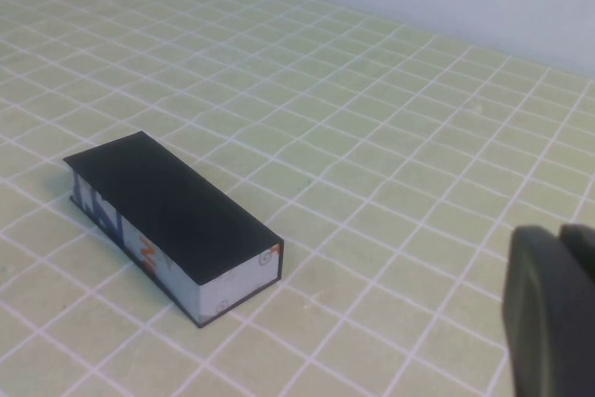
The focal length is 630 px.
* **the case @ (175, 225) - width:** 7.3 cm
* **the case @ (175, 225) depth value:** 41.9 cm
